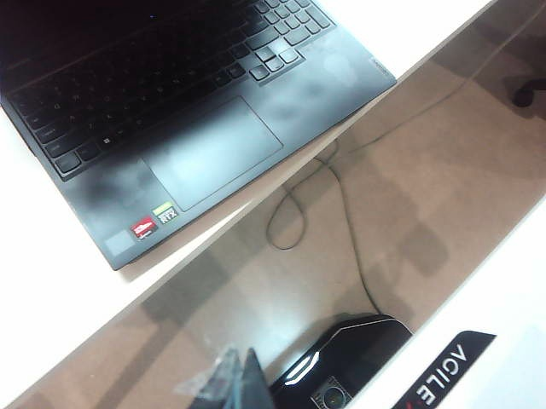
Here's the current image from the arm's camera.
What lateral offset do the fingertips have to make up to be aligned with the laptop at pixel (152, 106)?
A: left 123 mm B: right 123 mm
A
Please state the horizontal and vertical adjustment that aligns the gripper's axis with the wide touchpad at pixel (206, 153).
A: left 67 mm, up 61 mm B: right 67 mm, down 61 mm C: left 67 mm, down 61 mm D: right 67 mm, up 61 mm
C
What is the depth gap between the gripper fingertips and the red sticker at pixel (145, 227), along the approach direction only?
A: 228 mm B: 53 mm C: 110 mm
A
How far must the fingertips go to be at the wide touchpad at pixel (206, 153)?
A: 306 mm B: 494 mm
A
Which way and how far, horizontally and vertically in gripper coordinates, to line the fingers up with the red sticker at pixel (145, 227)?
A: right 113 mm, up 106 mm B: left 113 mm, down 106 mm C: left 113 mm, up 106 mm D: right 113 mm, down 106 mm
B
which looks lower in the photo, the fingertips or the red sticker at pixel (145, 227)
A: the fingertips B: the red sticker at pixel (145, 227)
A
